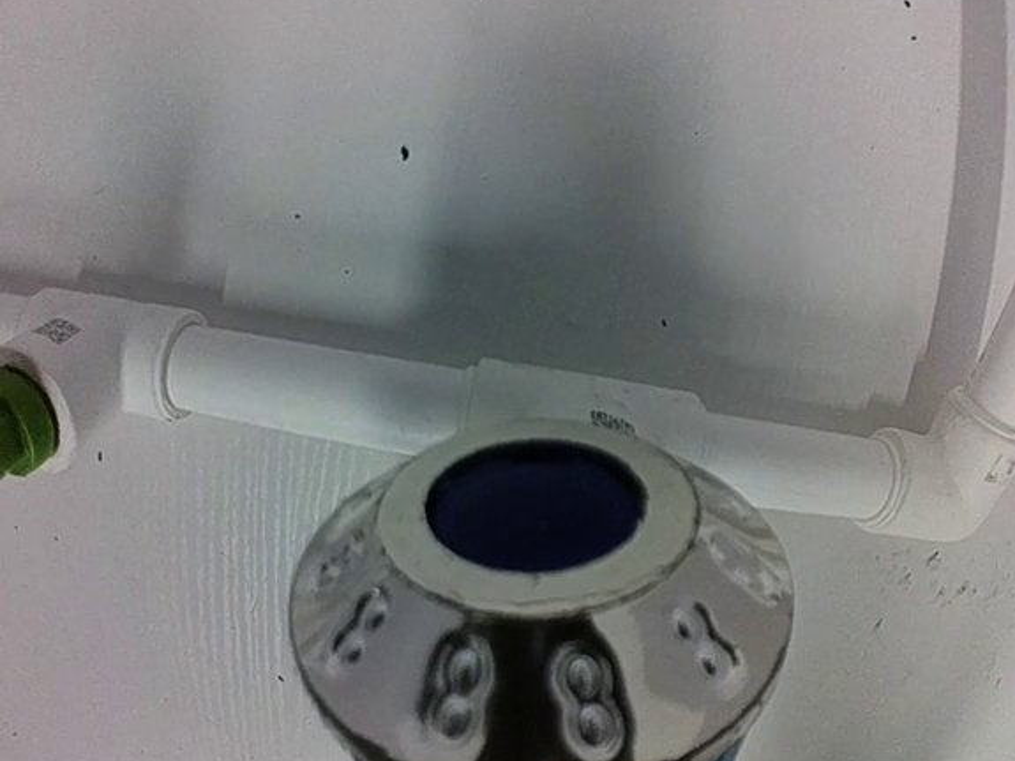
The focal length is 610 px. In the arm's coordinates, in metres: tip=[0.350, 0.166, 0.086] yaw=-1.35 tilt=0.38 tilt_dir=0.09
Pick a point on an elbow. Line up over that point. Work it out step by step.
Elbow: at (954, 474)
Where the gripper would land: (543, 527)
Error right in the image ≈ 0.123 m
Error up in the image ≈ 0.019 m
Image right, in the arm's axes = (cos(yaw), sin(yaw)) = (cos(-1.35), sin(-1.35)) = (0.219, -0.976)
Image up, in the arm's axes = (-sin(yaw), cos(yaw)) = (0.976, 0.219)
Move = error right · image right + error up · image up = 0.123 · (0.219, -0.976) + 0.019 · (0.976, 0.219) = (0.045, -0.116) m
New position = tip + move = (0.350, 0.166) + (0.045, -0.116) = (0.395, 0.050) m
Distance to move = √(0.045² + (-0.116)²) = 0.124 m
Lined up already (within 0.02 m)? 0.124 ≥ 0.02, so no
